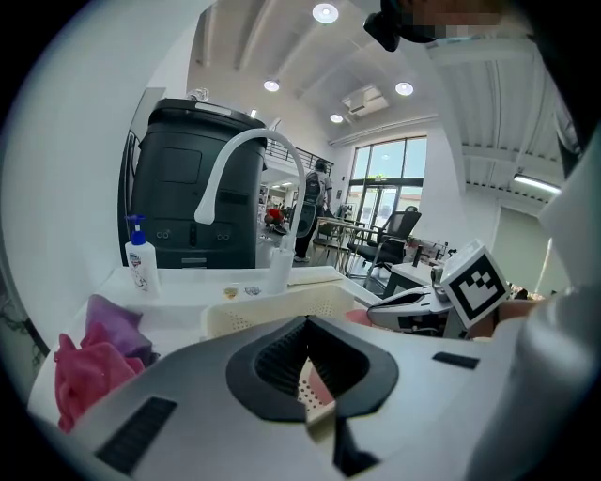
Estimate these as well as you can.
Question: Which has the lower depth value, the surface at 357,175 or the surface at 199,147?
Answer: The surface at 199,147

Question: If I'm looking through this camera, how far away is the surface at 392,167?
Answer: 4.26 meters

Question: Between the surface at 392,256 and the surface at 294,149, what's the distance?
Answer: 1.50 meters

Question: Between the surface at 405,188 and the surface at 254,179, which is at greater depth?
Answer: The surface at 405,188

